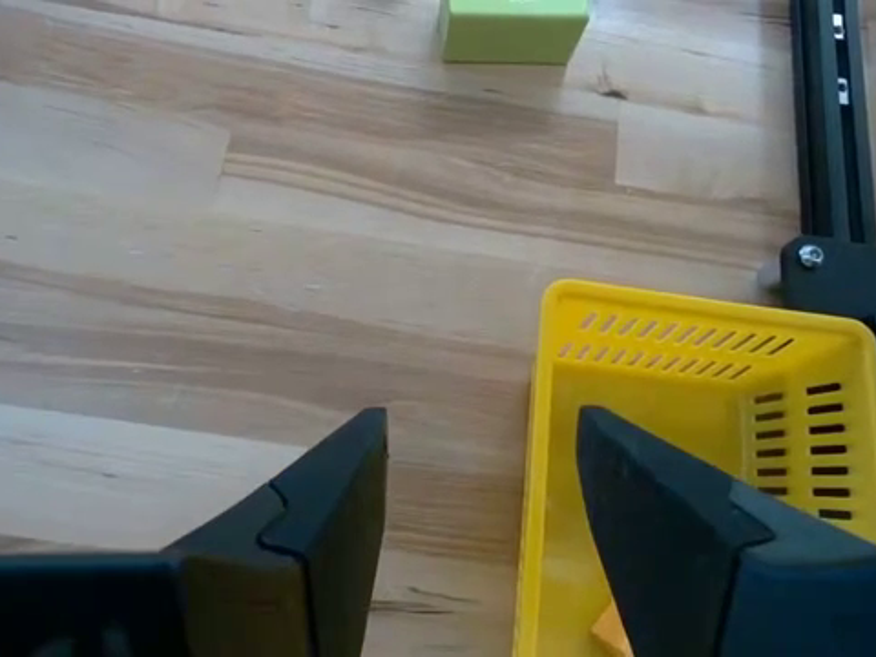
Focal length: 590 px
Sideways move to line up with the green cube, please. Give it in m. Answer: 0.017 metres to the right
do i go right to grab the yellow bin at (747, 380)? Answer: Yes
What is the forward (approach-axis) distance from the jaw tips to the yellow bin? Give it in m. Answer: 0.118 metres
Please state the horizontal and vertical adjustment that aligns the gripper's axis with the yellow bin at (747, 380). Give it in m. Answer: 0.115 metres to the right and 0.046 metres down
